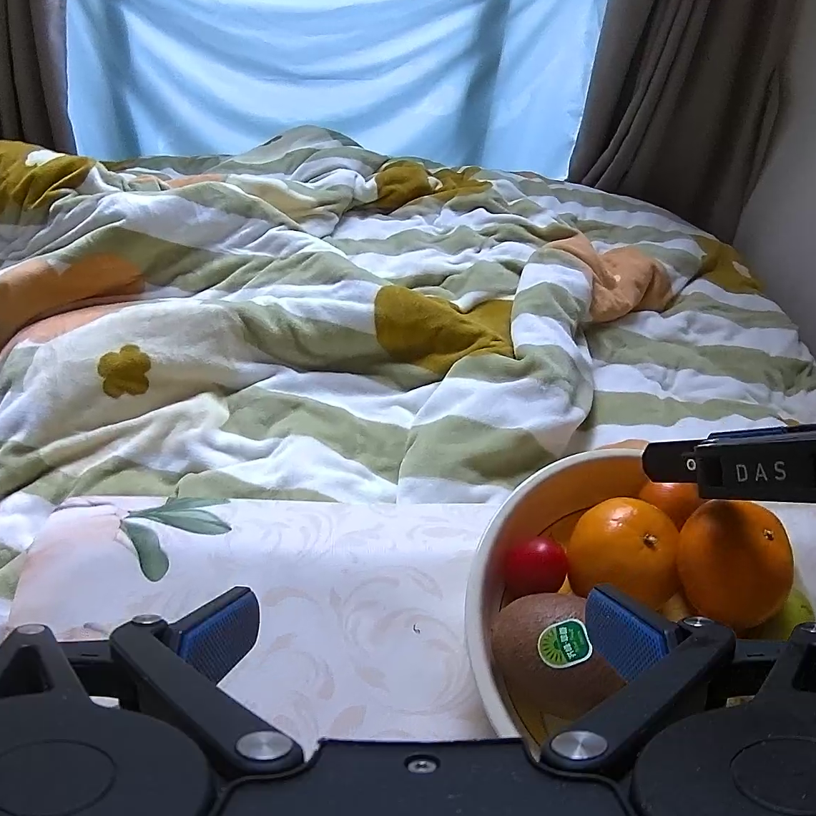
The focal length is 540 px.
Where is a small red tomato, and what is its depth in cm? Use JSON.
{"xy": [534, 563], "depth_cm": 22.6}
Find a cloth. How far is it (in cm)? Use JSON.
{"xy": [681, 108], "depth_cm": 93.7}
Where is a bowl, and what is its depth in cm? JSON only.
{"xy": [546, 505], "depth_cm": 25.7}
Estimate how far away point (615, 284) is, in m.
0.739
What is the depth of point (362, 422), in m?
0.550
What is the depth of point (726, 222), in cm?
108.9
